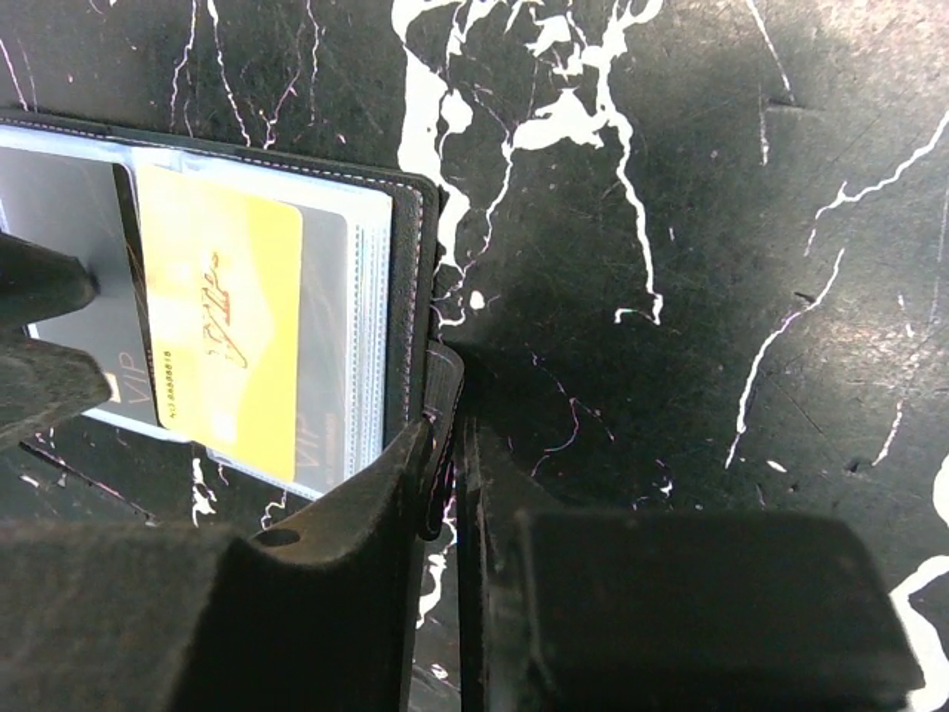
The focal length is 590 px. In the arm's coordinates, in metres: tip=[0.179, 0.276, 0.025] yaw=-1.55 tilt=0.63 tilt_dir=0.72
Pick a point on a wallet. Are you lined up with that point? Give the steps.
Wallet: pixel (252, 327)
Spot straight below the gripper: (452, 418)
Gap right in the picture ≈ -0.058 m
Gap up in the picture ≈ 0.018 m
Picture right, in the arm's axes = (cos(yaw), sin(yaw)) = (cos(-1.55), sin(-1.55)) = (0.021, -1.000)
Picture up, in the arm's axes = (-sin(yaw), cos(yaw)) = (1.000, 0.021)
Move = gap right · picture right + gap up · picture up = -0.058 · (0.021, -1.000) + 0.018 · (1.000, 0.021) = (0.017, 0.058) m
Goal = tip + move = (0.179, 0.276) + (0.017, 0.058) = (0.196, 0.334) m
Length of the move = √(0.017² + 0.058²) = 0.060 m
Lined up (within 0.02 m)? 0.060 ≥ 0.02, so no
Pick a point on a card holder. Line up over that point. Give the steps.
Card holder: pixel (129, 149)
Spot straight below the gripper: (452, 418)
Gap right in the picture ≈ -0.099 m
Gap up in the picture ≈ 0.063 m
Picture right, in the arm's axes = (cos(yaw), sin(yaw)) = (cos(-1.55), sin(-1.55)) = (0.021, -1.000)
Picture up, in the arm's axes = (-sin(yaw), cos(yaw)) = (1.000, 0.021)
Move = gap right · picture right + gap up · picture up = -0.099 · (0.021, -1.000) + 0.063 · (1.000, 0.021) = (0.061, 0.100) m
Goal = tip + move = (0.179, 0.276) + (0.061, 0.100) = (0.240, 0.376) m
Length of the move = √(0.061² + 0.100²) = 0.117 m
Already lined up (within 0.02 m)? 0.117 ≥ 0.02, so no
